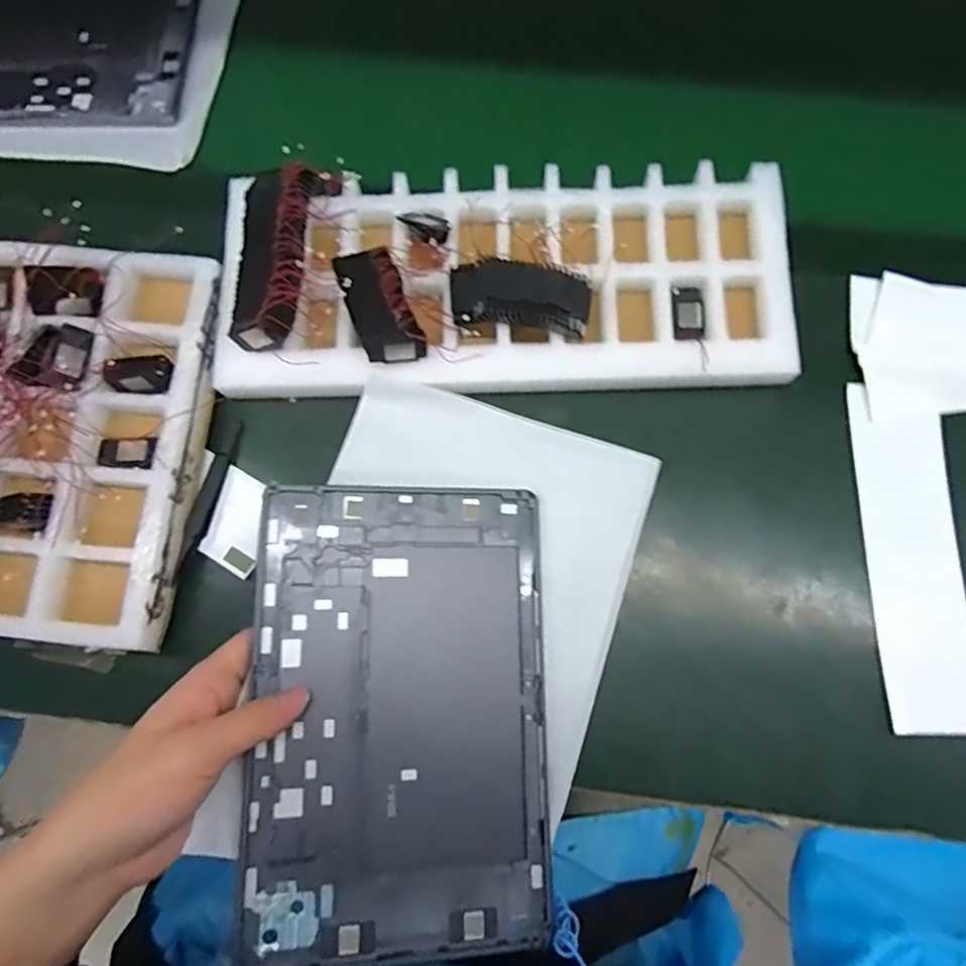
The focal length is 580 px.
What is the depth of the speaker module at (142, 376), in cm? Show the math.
Opposite edges: (102, 375), (173, 369)
Physical size: about 4.6 cm
Size in pixels = sqrt((173 - 102)^2 + (375 - 369)^2) = 71 px
Depth = focal length * physical size / size in pixels = 580 * 4.6 / 71 = 37.6 cm
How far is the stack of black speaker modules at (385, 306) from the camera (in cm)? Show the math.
Opposite edges: (356, 253), (402, 362)
Physical size: about 7.5 cm
Size in pixels = sqrt((402 - 356)^2 + (362 - 253)^2) = 118 px
Depth = focal length * physical size / size in pixels = 580 * 7.5 / 118 = 36.9 cm
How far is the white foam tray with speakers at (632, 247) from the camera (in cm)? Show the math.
Opposite edges: (223, 288), (789, 273)
Physical size: about 37.7 cm
Size in pixels = sqrt((789 - 223)^2 + (288 - 273)^2) = 566 px
Depth = focal length * physical size / size in pixels = 580 * 37.7 / 566 = 38.6 cm
